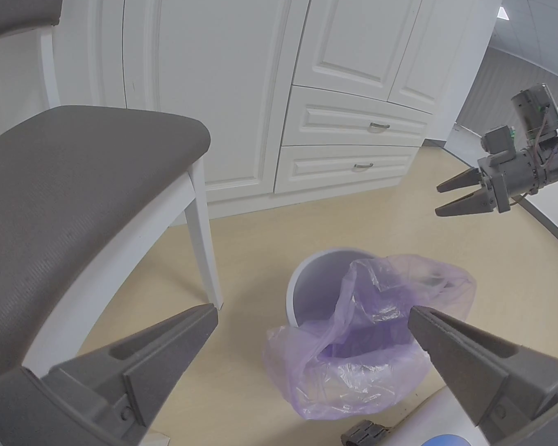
Out of the spot at <472, 219> and the spot at <213, 259>, closest to the camera is the spot at <213, 259>.
Out of the spot at <431, 197> and the spot at <325, 206>, closest to the camera is the spot at <325, 206>.
Out of the spot at <227, 87> and the spot at <402, 190>, closest to the camera is the spot at <227, 87>.
Relative to the camera, the spot at <486, 215> sits at a depth of 1.009m.
